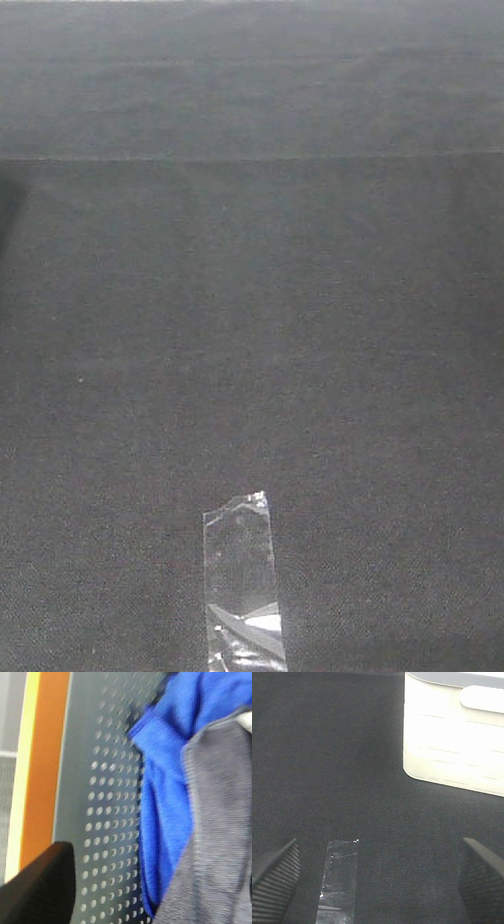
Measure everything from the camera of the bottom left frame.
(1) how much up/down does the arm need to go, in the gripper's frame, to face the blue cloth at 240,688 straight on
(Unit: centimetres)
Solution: 3.2 cm up
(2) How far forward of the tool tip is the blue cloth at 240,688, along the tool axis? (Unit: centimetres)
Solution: 16.9 cm
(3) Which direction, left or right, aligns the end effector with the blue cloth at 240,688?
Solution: right
